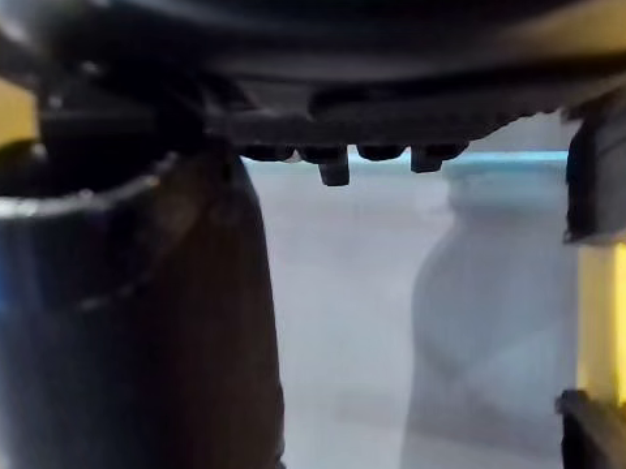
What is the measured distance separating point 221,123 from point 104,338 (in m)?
0.041

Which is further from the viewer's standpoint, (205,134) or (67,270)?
(205,134)

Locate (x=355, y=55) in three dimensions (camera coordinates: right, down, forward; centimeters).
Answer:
(0.6, -2.4, 5.3)

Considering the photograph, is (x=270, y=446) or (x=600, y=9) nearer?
(x=600, y=9)

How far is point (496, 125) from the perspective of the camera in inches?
2.72

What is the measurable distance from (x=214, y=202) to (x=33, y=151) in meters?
0.023

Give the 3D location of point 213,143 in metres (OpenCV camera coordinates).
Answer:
(-0.015, -0.014, 0.060)

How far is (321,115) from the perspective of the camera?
6.5cm

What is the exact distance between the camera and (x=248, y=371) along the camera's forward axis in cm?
6.6

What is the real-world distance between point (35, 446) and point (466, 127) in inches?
3.08

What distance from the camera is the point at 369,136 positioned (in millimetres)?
74

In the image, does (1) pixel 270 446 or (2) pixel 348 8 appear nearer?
(2) pixel 348 8

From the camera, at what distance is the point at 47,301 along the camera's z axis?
0.132 feet

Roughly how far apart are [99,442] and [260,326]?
0.029 m

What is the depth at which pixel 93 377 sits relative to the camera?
4.2 cm

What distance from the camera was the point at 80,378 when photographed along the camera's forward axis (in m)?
0.042

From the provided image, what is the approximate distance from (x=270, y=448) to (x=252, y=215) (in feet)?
0.138

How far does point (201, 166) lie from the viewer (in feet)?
0.183

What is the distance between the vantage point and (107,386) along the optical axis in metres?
0.043

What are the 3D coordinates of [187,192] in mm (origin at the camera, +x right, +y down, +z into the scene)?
(-16, -5, 52)
